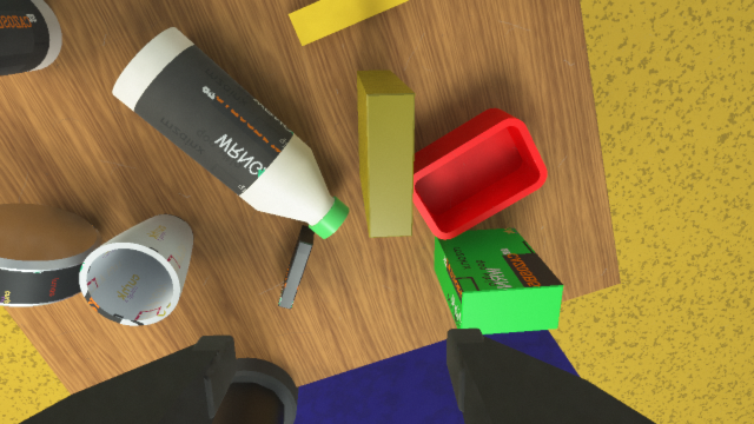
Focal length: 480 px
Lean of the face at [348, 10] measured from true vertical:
90 deg
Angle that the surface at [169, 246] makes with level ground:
83 deg
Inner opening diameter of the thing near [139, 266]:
5.4 centimeters
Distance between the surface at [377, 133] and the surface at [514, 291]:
14.6 centimeters
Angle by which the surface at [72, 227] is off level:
90 deg
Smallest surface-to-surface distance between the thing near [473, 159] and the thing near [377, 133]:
0.8 centimeters
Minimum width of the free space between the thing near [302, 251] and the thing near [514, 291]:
9.8 centimeters
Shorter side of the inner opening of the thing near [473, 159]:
4.8 centimeters
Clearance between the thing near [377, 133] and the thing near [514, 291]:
6.4 centimeters
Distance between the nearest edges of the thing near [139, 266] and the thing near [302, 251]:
7.1 centimeters
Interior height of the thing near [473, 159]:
3.5 centimeters
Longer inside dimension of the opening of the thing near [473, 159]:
8.2 centimeters
